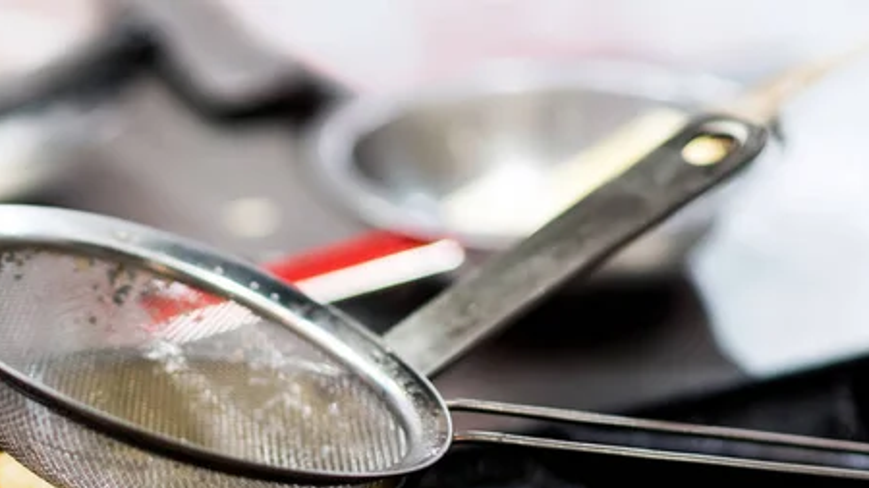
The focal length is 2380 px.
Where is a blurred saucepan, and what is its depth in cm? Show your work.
Pixel: (512, 153)
Endpoints: (311, 161), (736, 91)
Size in the image = √((736 - 311)² + (161 - 91)²) = 431 px
Real size ≈ 21.8 cm
Distance = focal length · real size / size in the image = 2380 · 21.8 / 431 = 120.4 cm
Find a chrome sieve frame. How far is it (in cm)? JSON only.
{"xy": [188, 269], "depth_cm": 73.6}
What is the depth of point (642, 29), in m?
1.593
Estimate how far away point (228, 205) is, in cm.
119.1
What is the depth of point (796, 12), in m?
1.597
